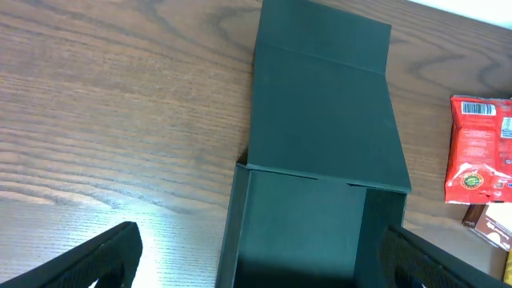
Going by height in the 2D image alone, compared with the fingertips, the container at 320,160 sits higher.
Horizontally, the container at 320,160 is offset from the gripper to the right.
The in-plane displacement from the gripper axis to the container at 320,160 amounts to 7.0cm to the right and 7.2cm down.
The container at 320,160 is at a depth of 29.1cm.
